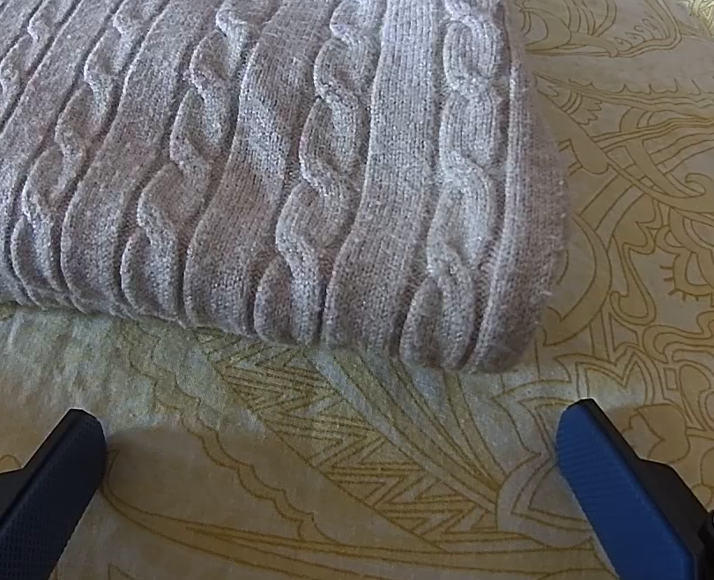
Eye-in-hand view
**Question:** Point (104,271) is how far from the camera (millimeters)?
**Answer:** 93 mm

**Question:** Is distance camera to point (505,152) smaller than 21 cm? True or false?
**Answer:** True

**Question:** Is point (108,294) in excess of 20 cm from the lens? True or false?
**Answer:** False

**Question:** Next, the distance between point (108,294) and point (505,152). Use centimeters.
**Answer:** 7.8 cm

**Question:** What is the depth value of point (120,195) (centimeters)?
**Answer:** 9.2 cm

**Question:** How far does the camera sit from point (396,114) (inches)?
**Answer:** 3.8 in

